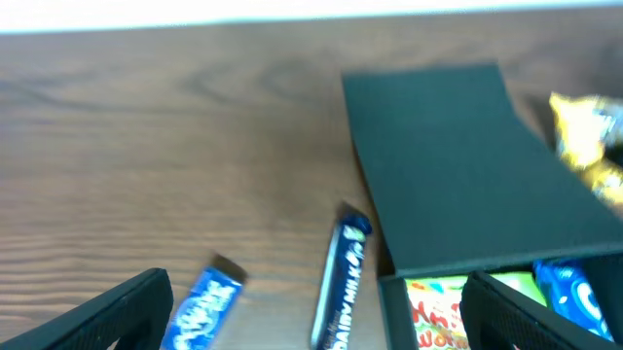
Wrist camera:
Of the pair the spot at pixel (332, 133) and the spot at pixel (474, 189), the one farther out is the spot at pixel (332, 133).
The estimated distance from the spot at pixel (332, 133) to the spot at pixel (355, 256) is 14 cm.
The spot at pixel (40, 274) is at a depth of 31 cm.
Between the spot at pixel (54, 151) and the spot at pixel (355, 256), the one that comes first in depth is the spot at pixel (355, 256).
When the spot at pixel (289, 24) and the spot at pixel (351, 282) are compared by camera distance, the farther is the spot at pixel (289, 24).
